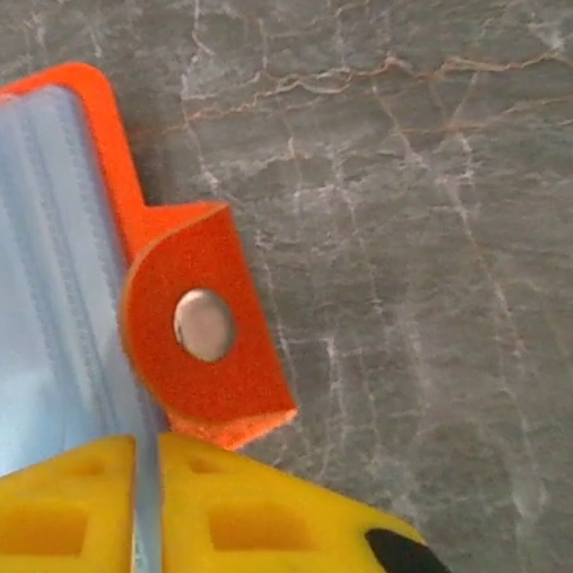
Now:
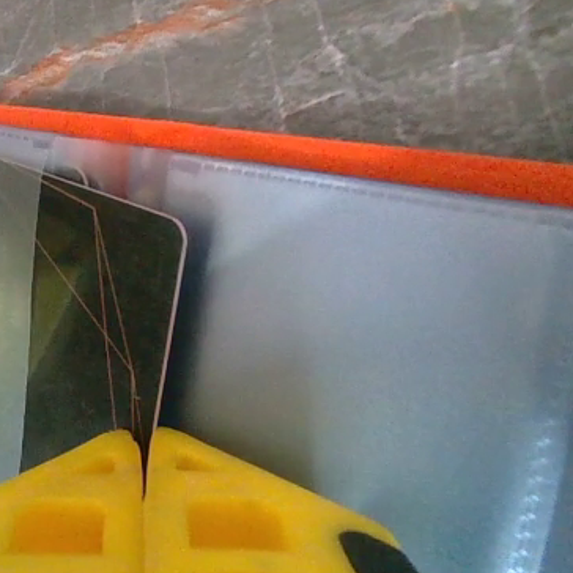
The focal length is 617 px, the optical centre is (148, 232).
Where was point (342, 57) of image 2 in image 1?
[216, 181]
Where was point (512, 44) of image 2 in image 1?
[333, 185]
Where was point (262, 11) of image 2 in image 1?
[153, 141]
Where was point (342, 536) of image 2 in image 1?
on the gripper
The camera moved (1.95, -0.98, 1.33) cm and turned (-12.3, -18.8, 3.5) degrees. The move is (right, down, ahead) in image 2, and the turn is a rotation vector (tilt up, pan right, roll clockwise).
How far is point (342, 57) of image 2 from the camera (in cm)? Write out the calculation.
Match in image 1: (216, 181)
Lens distortion: small
Without the rotation = (216, 181) rotated by (12.3, 18.8, -3.5) degrees = (438, 18)
Disparity in x = 438 − 342 = 96 px
Pixels from centre = 438 − 148 = 290 px
Depth = (focal length × move right − pixels from centre × move ahead) / disparity = (617 × 1.95 − 290 × 1.33) / 96 = (1203.15 − 385.7) / 96 = 817.45 / 96 = 8.5 cm
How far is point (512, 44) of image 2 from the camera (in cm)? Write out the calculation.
Match in image 1: (333, 185)
Lens distortion: small
Without the rotation = (333, 185) rotated by (12.3, 18.8, -3.5) degrees = (596, 3)
Disparity in x = 596 − 512 = 84 px
Pixels from centre = 596 − 148 = 448 px
Depth = (focal length × move right − pixels from centre × move ahead) / disparity = (617 × 1.95 − 448 × 1.33) / 84 = (1203.15 − 595.84) / 84 = 607.31 / 84 = 7.2 cm
